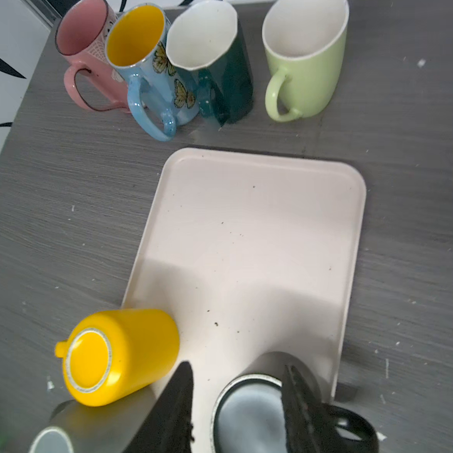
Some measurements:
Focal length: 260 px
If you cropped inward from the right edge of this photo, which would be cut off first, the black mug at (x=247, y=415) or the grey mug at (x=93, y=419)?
the black mug
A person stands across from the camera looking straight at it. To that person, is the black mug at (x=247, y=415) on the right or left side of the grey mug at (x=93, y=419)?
left
